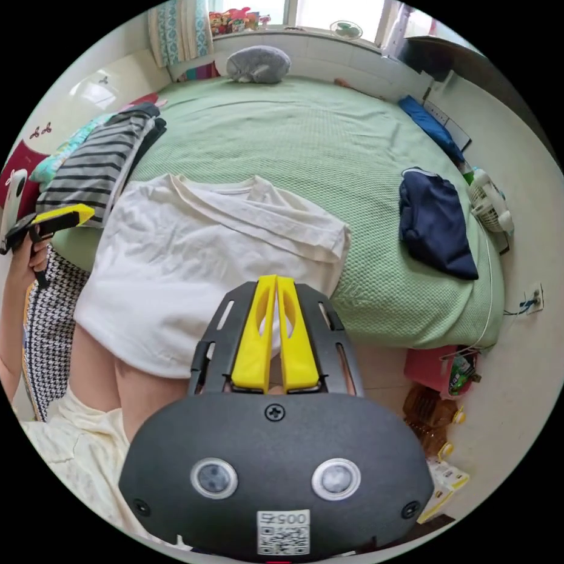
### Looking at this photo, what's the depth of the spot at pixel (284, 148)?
35.5 cm

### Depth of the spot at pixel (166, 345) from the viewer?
19.9 cm

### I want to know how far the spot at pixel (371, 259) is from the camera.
28.9 cm

